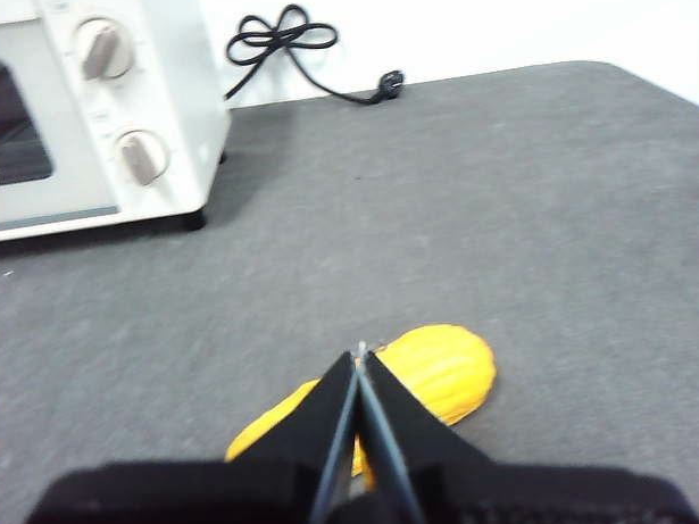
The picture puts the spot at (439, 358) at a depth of 0.236 meters.
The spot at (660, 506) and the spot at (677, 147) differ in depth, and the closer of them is the spot at (660, 506).
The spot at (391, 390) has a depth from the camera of 0.104 meters.
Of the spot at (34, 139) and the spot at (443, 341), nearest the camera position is the spot at (443, 341).
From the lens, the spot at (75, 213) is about 0.407 meters away.
